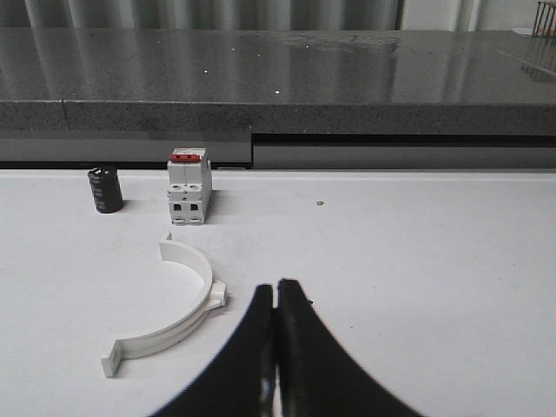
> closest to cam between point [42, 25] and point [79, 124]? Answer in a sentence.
It's point [79, 124].
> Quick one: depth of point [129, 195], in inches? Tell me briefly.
20.7 inches.
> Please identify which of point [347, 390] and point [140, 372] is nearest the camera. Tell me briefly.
Point [347, 390].
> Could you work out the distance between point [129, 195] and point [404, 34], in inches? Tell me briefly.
29.2 inches or so.
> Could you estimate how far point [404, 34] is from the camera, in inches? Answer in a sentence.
It's roughly 38.2 inches from the lens.
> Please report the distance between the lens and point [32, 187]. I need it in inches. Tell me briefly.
Maybe 21.5 inches.
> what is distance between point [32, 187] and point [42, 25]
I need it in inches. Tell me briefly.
approx 27.3 inches
